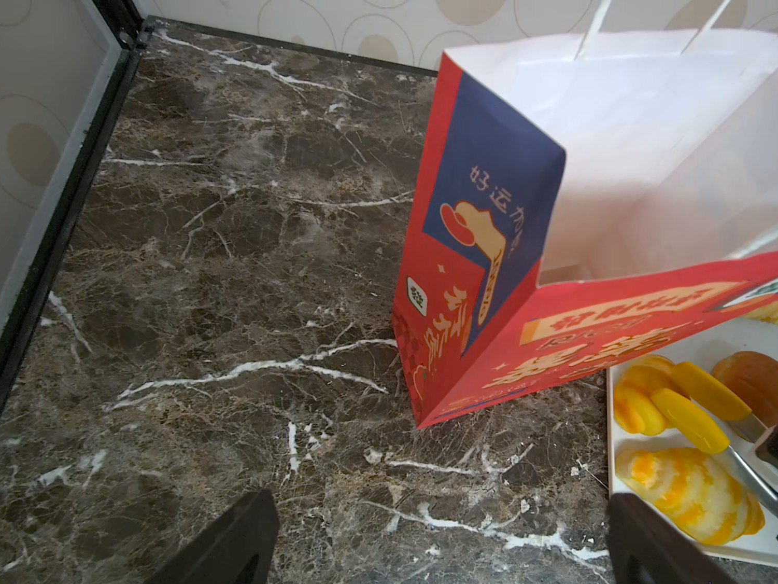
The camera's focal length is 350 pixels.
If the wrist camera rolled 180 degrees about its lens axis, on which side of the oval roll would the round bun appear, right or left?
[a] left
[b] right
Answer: [a] left
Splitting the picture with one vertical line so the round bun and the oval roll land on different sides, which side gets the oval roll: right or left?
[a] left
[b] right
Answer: [a] left
